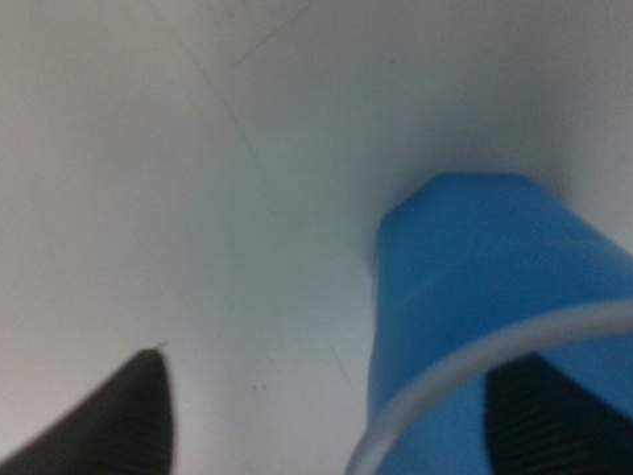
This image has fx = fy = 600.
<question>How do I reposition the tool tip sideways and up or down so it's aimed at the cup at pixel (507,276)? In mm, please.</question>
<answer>right: 37 mm / up: 17 mm</answer>
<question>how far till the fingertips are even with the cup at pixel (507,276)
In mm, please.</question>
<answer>about 13 mm</answer>
